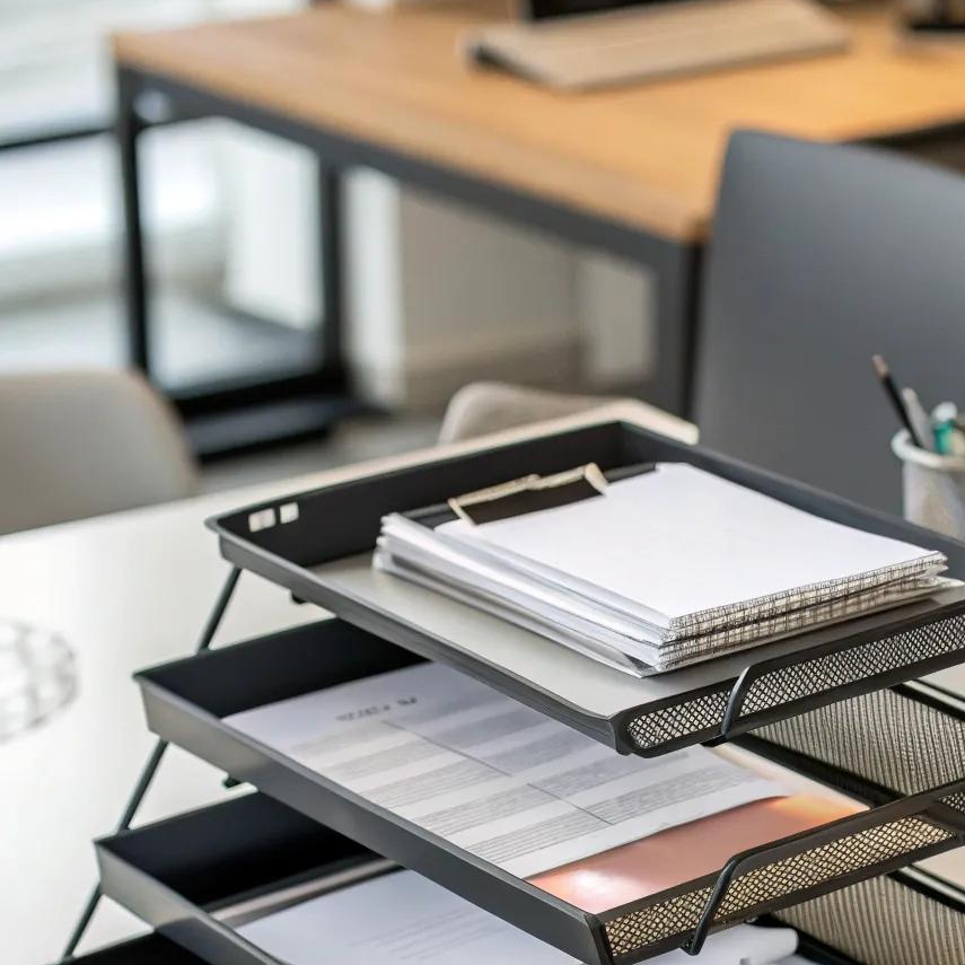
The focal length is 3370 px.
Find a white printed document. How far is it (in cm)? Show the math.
Location: (496, 770)
Edge pixels: (230, 717), (850, 806)
Size in pixels = √((850 - 230)² + (806 - 717)²) = 626 px
Real size ≈ 24.2 cm
Distance = focal length · real size / size in pixels = 3370 · 24.2 / 626 = 130.3 cm
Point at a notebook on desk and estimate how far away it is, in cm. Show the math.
Location: (656, 561)
Edge pixels: (379, 551), (936, 577)
Size in pixels = √((936 - 379)² + (577 - 551)²) = 558 px
Real size ≈ 20.8 cm
Distance = focal length · real size / size in pixels = 3370 · 20.8 / 558 = 125.6 cm
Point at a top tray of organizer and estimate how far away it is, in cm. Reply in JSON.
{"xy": [582, 684], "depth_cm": 121.3}
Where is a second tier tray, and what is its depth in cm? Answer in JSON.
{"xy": [845, 932], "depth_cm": 134.4}
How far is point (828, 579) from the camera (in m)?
1.233
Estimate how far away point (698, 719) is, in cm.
116.8
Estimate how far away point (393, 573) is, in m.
1.320
